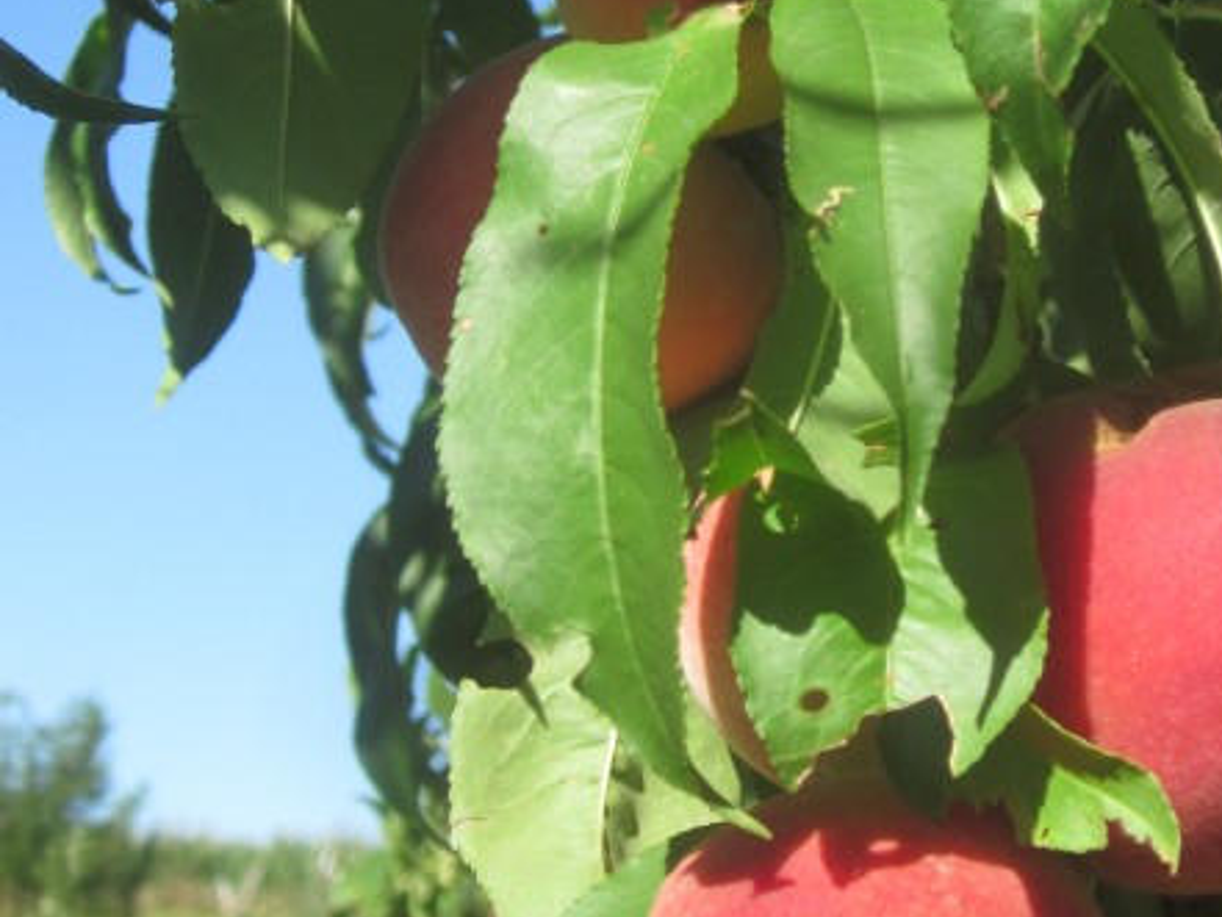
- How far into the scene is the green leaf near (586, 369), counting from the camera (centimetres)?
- 49.8 cm
